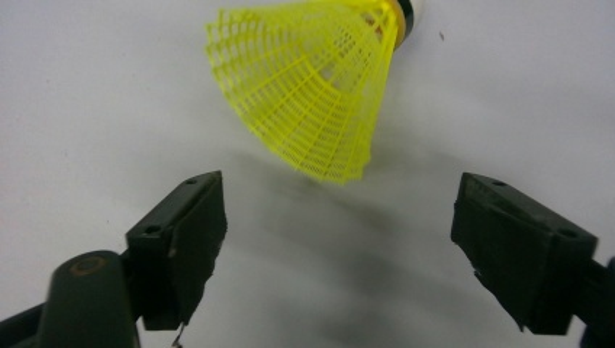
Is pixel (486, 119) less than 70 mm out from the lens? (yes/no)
no
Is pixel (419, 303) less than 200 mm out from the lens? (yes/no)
yes
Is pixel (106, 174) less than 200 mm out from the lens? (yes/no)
yes
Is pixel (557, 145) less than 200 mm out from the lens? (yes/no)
yes
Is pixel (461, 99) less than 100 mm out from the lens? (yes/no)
no
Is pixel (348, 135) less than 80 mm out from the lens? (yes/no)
no
